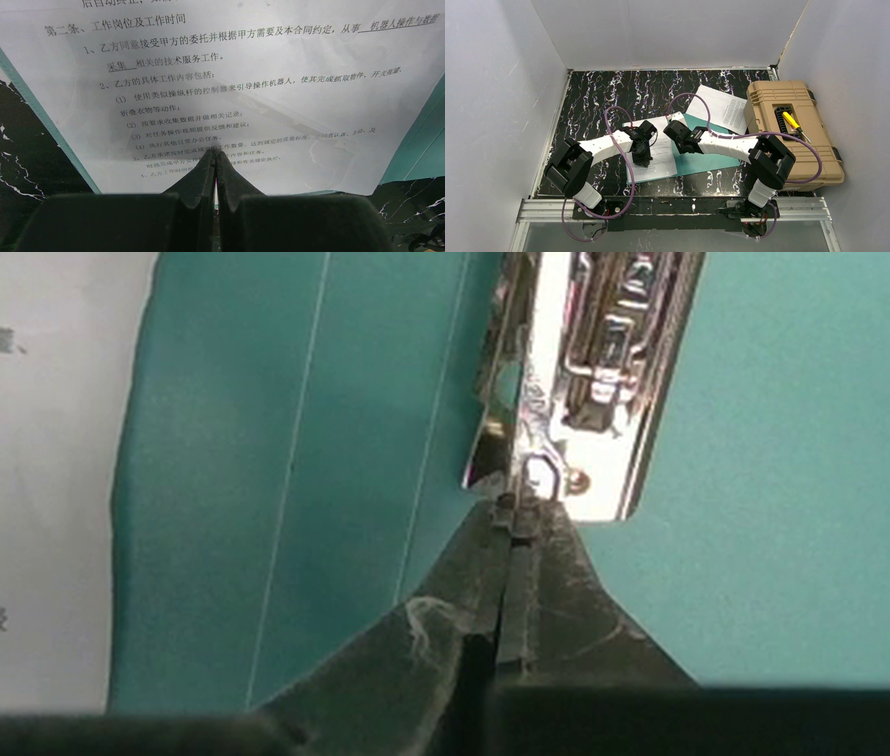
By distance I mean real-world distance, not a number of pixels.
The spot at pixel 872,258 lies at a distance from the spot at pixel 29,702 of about 15.1 cm.
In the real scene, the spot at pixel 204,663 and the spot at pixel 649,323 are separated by 9.0 cm, point to point.
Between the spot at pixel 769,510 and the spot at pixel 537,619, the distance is 9.9 cm.
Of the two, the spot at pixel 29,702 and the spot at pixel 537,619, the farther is the spot at pixel 29,702.
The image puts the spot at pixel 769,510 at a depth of 18.6 cm.
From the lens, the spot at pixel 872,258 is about 17.1 cm away.
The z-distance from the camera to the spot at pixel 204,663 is 18.9 cm.
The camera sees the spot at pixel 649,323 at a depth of 16.4 cm.
